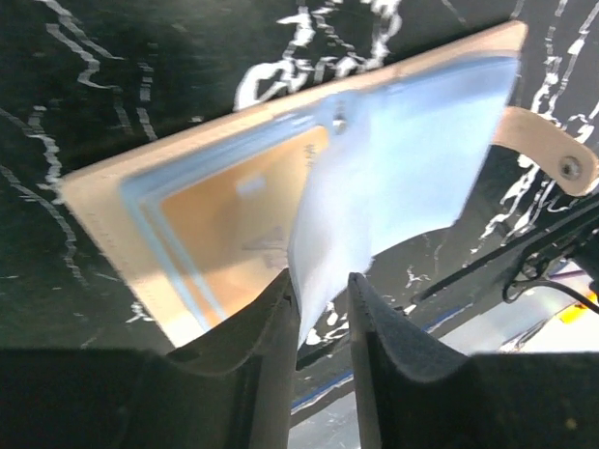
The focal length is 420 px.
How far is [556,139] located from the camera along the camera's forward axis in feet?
0.535

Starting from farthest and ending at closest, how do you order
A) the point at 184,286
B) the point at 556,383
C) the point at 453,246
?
1. the point at 453,246
2. the point at 184,286
3. the point at 556,383

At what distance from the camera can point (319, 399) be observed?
14.24 inches

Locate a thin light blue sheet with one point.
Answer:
(381,177)

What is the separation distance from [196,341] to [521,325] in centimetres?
70.5

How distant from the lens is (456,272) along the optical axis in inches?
12.38

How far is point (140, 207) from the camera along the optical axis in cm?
11.7

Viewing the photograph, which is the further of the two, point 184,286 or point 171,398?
point 184,286

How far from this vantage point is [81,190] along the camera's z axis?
0.110m

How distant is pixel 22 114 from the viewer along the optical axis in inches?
3.74

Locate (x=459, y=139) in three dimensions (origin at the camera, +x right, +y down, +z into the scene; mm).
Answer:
(63, -33, 160)

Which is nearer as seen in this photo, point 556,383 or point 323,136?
point 556,383

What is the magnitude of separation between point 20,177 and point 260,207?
0.064m

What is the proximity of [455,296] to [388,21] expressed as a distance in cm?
29.0

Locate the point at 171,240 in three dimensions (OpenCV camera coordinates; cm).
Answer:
(-3.9, 0.5, 13.1)

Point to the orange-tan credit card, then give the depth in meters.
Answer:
[237, 199], 0.131 meters

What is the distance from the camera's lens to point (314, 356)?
0.304m

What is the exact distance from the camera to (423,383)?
4.2 centimetres

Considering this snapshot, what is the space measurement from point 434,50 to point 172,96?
0.085m
